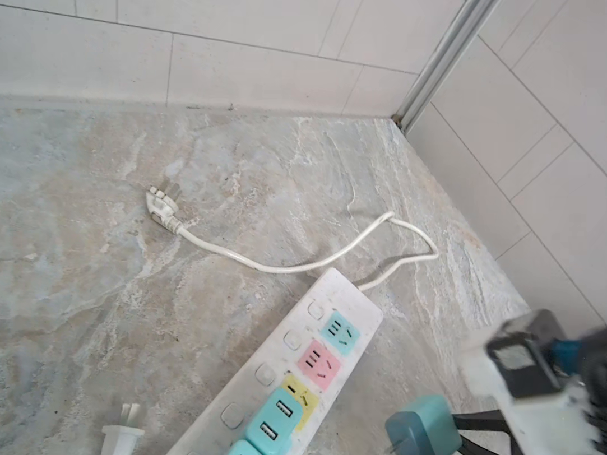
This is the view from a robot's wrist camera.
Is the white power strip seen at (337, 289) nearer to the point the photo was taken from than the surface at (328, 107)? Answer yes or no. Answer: Yes
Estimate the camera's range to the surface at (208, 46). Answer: Measured from the camera, the surface at (208, 46) is 48.9 centimetres away.
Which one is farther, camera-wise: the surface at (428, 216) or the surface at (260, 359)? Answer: Measured from the camera, the farther of the surface at (428, 216) and the surface at (260, 359) is the surface at (428, 216).
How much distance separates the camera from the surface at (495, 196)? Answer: The distance between the lens and the surface at (495, 196) is 65.0 centimetres.
